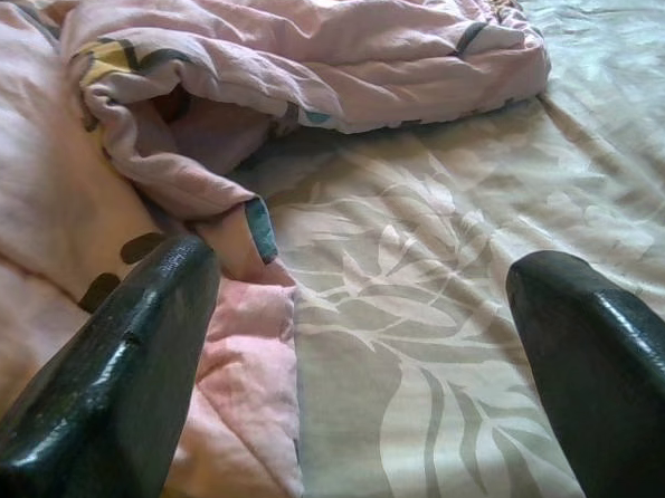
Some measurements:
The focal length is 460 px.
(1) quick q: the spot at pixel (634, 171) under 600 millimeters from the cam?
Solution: yep
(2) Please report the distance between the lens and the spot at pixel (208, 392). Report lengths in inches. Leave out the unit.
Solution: 6.8
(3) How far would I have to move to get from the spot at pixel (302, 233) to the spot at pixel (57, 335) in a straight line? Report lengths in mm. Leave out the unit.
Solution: 132
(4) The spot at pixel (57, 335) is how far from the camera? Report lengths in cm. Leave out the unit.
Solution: 16.4
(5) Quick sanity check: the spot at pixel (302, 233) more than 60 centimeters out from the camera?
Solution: nope
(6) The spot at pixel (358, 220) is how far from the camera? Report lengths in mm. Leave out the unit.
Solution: 268
